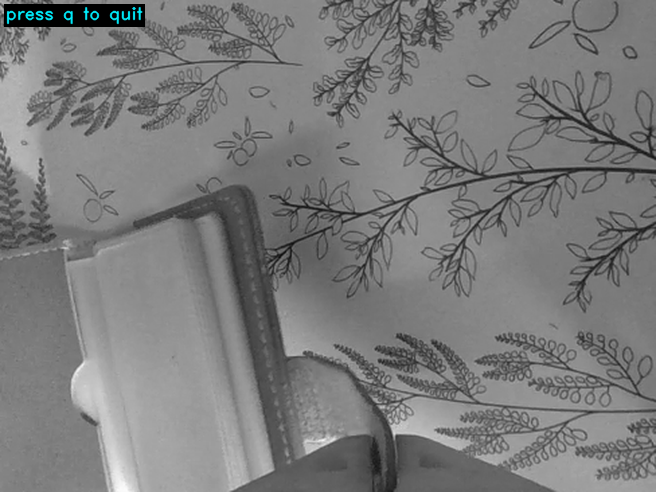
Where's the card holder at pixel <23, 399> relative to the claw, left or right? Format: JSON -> {"estimate": "left"}
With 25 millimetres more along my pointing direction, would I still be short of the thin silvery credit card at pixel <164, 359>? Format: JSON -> {"estimate": true}
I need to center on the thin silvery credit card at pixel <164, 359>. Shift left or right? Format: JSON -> {"estimate": "left"}
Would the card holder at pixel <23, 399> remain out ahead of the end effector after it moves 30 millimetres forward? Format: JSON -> {"estimate": true}
